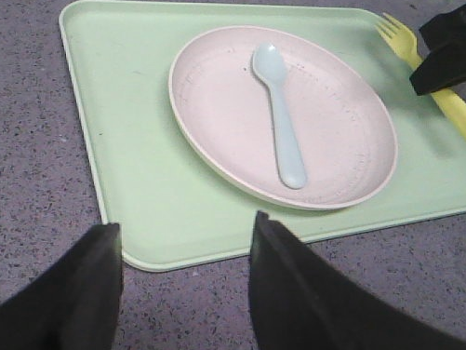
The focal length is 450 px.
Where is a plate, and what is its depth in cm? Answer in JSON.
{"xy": [345, 132], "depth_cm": 41.0}
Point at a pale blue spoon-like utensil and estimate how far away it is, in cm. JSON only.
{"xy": [269, 65], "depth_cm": 43.5}
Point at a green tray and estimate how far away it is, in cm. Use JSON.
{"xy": [181, 217], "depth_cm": 32.0}
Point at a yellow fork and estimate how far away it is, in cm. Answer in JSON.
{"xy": [396, 34], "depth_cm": 46.2}
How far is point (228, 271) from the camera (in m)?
0.306
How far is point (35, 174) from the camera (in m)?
0.315
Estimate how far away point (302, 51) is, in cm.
44.7
